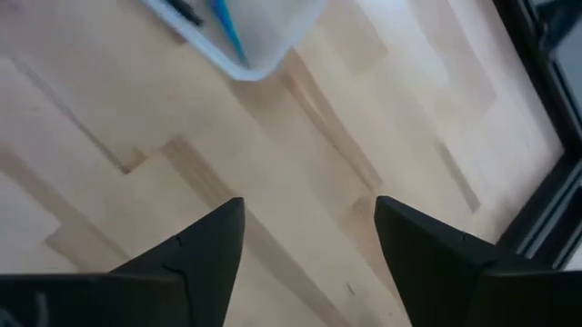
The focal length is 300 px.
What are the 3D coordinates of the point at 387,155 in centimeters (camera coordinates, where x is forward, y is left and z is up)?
(25.7, -8.5, 0.7)

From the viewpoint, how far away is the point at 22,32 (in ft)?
0.538

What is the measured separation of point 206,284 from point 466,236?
0.064 metres

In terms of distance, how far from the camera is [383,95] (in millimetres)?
251

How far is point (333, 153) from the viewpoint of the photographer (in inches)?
9.34

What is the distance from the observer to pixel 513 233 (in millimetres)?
321

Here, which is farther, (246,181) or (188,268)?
(246,181)

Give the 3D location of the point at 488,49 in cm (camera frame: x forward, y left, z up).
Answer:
(29.5, -20.0, 11.5)

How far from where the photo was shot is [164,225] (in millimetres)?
196

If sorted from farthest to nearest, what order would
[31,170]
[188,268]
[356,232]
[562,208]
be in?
[562,208], [356,232], [31,170], [188,268]

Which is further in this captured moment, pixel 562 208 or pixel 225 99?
pixel 562 208

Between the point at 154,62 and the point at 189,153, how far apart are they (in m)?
0.062

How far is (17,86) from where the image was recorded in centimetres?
16.4

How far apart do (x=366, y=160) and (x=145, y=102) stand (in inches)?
6.79

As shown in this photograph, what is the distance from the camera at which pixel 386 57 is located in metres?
0.250

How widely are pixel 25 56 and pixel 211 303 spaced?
7.32 inches

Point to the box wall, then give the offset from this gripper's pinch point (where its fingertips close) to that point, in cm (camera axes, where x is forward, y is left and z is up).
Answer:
(264,41), offset (10.2, 2.9, 10.6)

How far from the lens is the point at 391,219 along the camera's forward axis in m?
0.093
